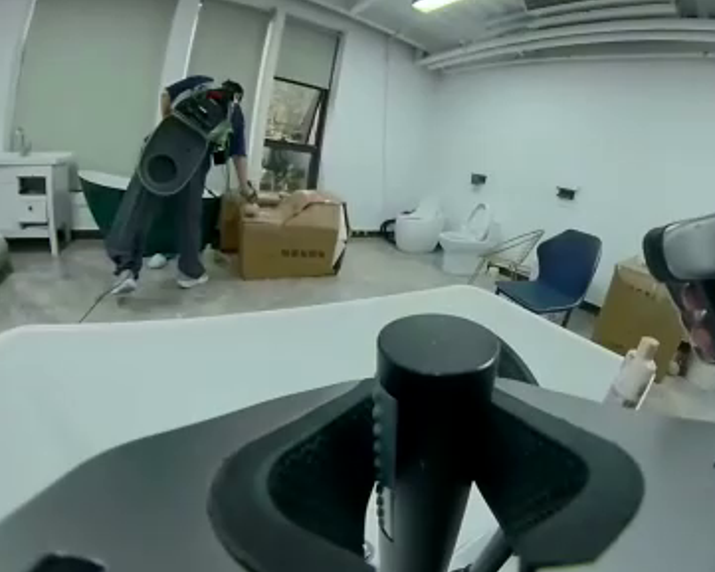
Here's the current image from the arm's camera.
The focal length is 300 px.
From where this photo was taken, how far away is the point at (x=581, y=103)?
[1] 1.94 metres
[2] 0.24 metres
[3] 0.96 metres
[4] 0.48 metres
1
From where this photo was taken, how far away is the point at (x=399, y=20)?
[1] 1.35 metres
[2] 2.58 metres
2
From where this photo was taken, how far away is the point at (x=284, y=210)?
[1] 3.83 metres
[2] 2.37 metres
2
From where this photo was taken, how far away is the point at (x=276, y=287)?
[1] 2.18 metres
[2] 20.33 metres
[3] 4.59 metres
[4] 9.66 metres
1
From where this photo was taken, how far away is the point at (x=488, y=54)?
[1] 6.57 metres
[2] 1.41 metres
[3] 3.93 metres
[4] 2.36 metres
4
From where this photo was taken, how far away is the point at (x=529, y=8)?
[1] 1.55 metres
[2] 0.77 metres
1
What's the as-the-crow-flies distance from the point at (x=284, y=210) to the point at (x=529, y=8)?
[1] 1.42 metres
[2] 0.74 metres
[3] 5.20 metres
[4] 2.72 metres
4
How far from the camera would you say the point at (x=638, y=90) is?
[1] 2.77 metres
[2] 1.46 metres
[3] 0.77 metres
[4] 5.23 metres
2
